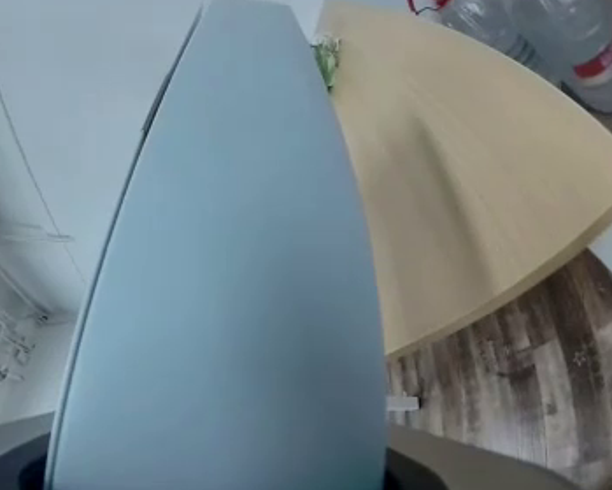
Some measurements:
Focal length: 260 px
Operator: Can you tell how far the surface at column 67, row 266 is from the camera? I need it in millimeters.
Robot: 1776 mm
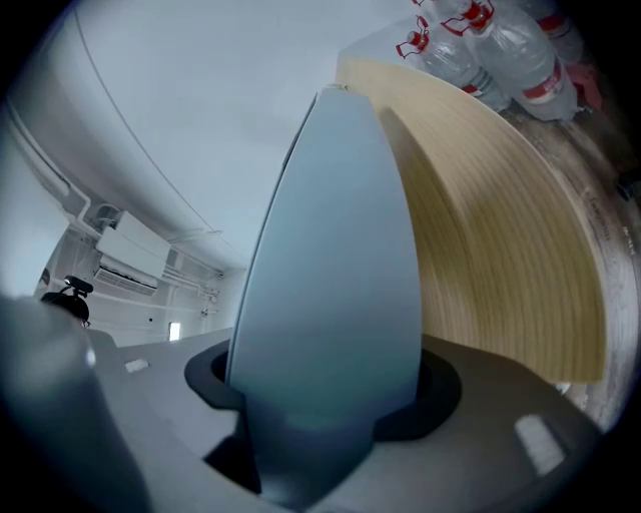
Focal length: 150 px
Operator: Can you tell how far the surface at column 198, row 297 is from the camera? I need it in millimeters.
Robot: 2874 mm
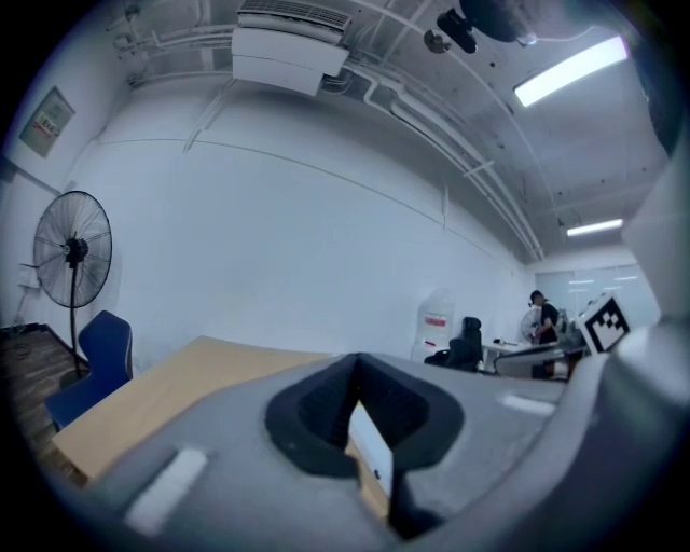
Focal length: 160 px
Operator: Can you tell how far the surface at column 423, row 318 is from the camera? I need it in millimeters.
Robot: 1410 mm
